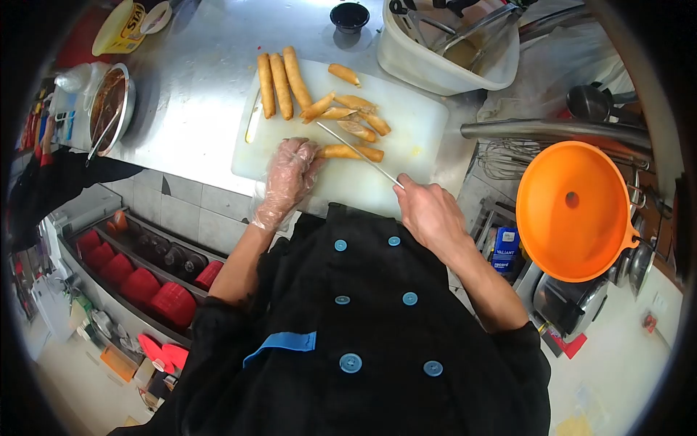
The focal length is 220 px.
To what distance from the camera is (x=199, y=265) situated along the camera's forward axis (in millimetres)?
1146

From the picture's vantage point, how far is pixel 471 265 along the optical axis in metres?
0.276

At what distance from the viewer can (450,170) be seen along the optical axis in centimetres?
43.1

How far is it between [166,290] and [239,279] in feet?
3.486

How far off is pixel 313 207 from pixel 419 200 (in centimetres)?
22.9

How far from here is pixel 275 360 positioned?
0.582 feet

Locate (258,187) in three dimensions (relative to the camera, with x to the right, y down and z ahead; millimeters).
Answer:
(-165, -76, 379)

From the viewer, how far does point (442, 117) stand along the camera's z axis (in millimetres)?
381

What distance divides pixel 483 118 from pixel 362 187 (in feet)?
1.017

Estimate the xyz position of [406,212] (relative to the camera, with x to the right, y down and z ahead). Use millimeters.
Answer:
(83, -24, 314)

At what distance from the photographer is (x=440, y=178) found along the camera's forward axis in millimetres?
433

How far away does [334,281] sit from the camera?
1.012ft

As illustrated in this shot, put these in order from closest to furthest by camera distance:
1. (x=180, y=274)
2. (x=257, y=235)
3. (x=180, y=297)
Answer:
(x=257, y=235) < (x=180, y=297) < (x=180, y=274)

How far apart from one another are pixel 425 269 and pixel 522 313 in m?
0.195

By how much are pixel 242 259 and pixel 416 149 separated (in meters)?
0.376

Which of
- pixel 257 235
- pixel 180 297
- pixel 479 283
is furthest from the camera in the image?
pixel 180 297

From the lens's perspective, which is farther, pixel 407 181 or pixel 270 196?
pixel 270 196

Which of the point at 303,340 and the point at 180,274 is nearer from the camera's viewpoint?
the point at 303,340

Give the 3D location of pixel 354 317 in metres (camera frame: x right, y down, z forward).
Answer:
(0.006, 0.096, 0.230)

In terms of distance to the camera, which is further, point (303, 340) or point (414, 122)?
point (414, 122)

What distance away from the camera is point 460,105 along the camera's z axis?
1.221 feet

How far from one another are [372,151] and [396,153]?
5.4 centimetres

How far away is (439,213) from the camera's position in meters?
0.276
